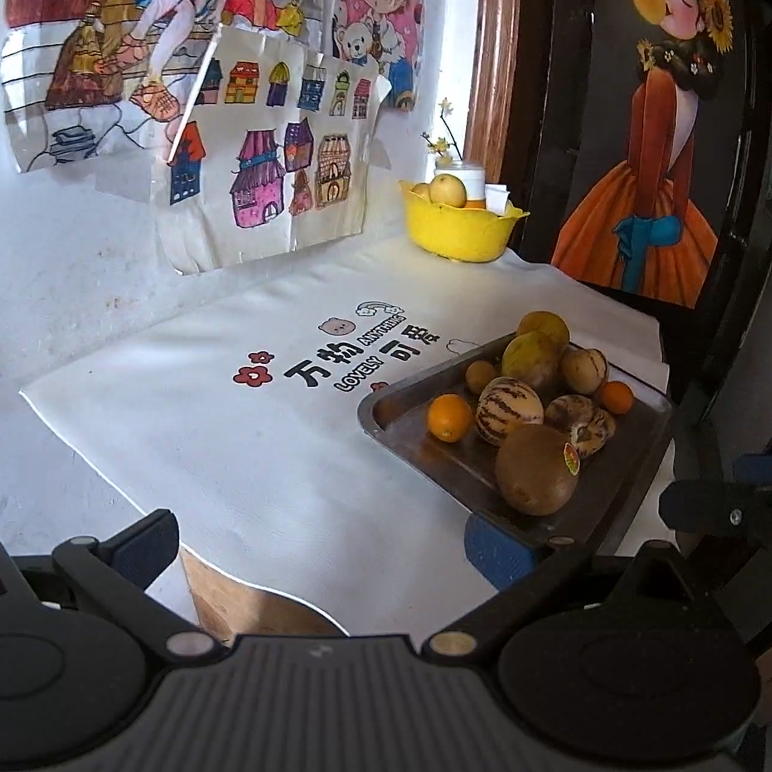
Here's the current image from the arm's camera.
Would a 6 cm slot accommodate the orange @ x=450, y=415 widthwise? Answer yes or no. yes
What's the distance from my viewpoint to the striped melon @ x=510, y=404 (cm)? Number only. 28.9
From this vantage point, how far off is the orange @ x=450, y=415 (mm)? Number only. 303
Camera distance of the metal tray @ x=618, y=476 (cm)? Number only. 29.3
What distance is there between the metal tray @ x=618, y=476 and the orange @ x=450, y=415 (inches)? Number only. 6.0
